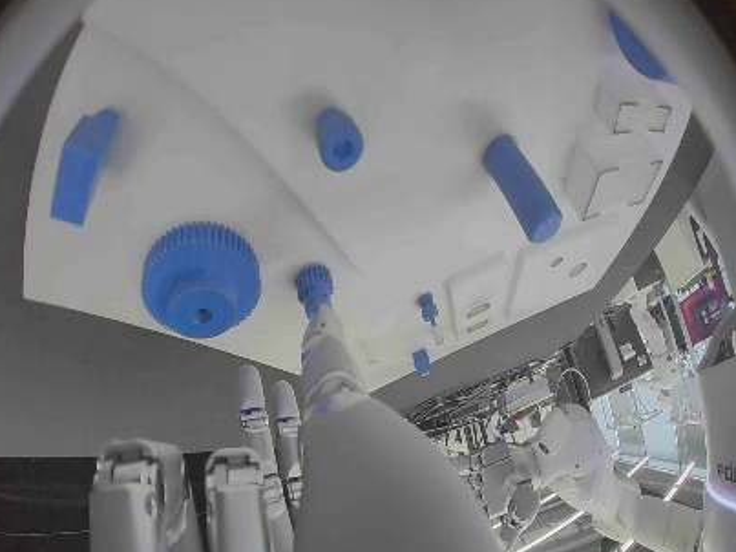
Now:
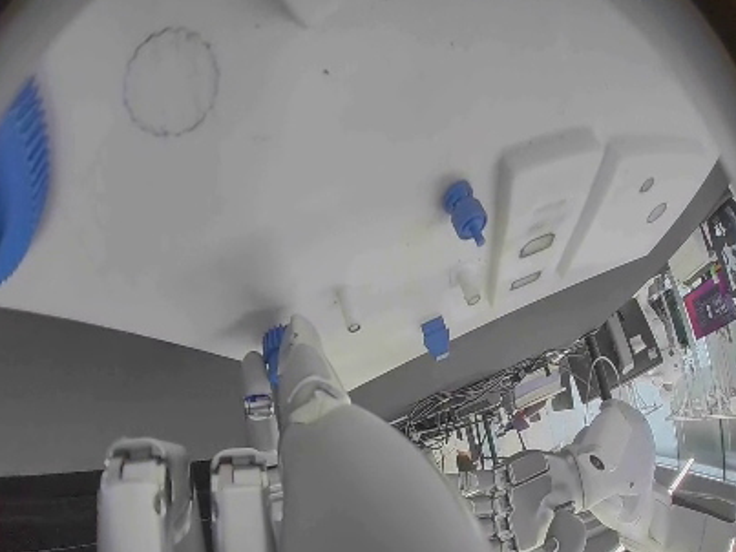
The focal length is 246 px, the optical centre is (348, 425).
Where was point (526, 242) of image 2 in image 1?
[469, 310]
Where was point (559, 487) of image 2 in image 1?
[521, 468]
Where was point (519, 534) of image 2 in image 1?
[486, 501]
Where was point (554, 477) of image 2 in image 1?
[515, 461]
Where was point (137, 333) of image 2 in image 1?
[253, 362]
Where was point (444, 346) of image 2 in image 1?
[426, 367]
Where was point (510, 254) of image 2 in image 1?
[461, 317]
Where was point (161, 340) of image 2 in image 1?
[263, 366]
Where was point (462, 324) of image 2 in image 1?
[438, 353]
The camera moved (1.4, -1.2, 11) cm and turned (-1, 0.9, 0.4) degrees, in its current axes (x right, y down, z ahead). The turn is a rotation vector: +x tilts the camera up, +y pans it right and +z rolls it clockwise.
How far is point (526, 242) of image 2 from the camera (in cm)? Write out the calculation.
Same point in image 1: (469, 310)
Lens distortion: too large to triangulate
Depth by eye ≈ 10.0 cm
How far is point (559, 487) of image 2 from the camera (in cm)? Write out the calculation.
Same point in image 1: (521, 468)
Lens distortion: too large to triangulate
Depth by eye ≈ 20.5 cm
